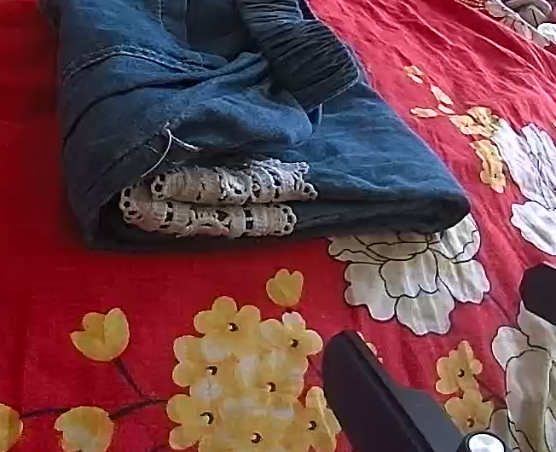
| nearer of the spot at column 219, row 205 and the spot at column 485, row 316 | spot at column 219, row 205 |
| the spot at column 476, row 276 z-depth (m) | 0.249 |
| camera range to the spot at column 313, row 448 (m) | 0.167 |
